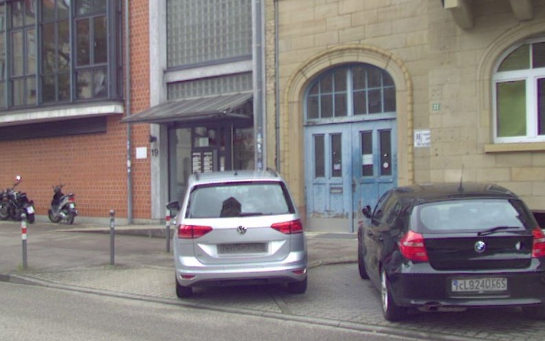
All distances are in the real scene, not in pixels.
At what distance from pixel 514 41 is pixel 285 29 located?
16.5 ft

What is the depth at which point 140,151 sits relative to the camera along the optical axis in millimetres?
18521

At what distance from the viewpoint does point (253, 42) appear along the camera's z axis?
1645cm

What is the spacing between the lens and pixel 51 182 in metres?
20.6

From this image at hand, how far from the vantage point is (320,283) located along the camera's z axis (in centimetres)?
1001

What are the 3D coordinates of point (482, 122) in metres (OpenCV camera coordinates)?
(3.80, -0.86, 13.29)

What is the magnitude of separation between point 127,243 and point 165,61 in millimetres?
5612

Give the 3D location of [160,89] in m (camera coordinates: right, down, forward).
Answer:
(-3.03, -2.12, 18.25)

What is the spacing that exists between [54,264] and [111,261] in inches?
42.3

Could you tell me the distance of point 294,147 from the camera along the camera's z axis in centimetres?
1590

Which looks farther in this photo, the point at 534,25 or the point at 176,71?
the point at 176,71

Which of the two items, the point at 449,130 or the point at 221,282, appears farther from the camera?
the point at 449,130

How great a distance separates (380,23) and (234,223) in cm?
771

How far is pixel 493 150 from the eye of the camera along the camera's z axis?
13.2m

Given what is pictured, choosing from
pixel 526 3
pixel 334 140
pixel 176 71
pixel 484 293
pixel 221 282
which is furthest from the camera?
pixel 176 71

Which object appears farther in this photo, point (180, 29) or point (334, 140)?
point (180, 29)

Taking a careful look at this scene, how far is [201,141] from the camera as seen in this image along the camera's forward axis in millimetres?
17804

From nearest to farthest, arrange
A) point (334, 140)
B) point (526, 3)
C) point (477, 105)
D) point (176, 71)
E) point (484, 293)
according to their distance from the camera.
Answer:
point (484, 293), point (526, 3), point (477, 105), point (334, 140), point (176, 71)

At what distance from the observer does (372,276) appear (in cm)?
977

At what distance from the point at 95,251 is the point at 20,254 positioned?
5.06 feet

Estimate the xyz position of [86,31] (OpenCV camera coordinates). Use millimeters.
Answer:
(-6398, -4636, 22962)

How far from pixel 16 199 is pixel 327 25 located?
10.5 metres

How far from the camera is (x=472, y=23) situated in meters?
13.2
